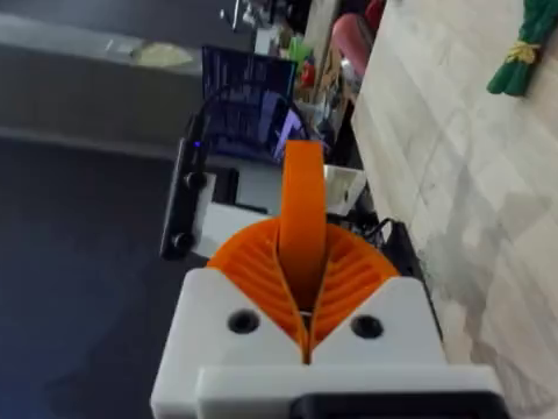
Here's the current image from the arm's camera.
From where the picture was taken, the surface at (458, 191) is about 46.2 centimetres away.
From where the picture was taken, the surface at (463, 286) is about 43.3 centimetres away.
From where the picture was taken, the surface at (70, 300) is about 243.1 centimetres away.
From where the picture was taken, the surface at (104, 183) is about 290.0 centimetres away.
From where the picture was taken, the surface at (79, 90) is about 285.1 centimetres away.
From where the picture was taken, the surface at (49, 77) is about 279.8 centimetres away.
